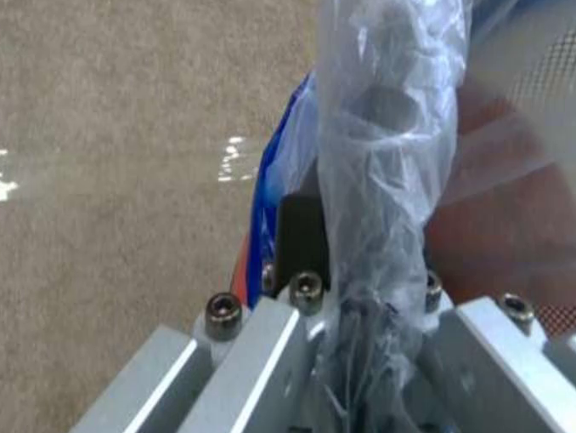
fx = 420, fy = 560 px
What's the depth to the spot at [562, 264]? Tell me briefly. Roughly 8.1 in.
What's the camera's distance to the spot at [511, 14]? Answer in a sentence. The camera is 6.8 in from the spot at [511, 14].
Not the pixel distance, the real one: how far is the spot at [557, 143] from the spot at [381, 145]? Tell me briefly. Best guess: 5.7 in.
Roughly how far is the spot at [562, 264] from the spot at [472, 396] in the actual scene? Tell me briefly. 6.4 in or so.
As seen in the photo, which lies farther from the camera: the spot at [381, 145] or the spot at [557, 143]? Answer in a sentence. It's the spot at [557, 143].
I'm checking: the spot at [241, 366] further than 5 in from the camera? no
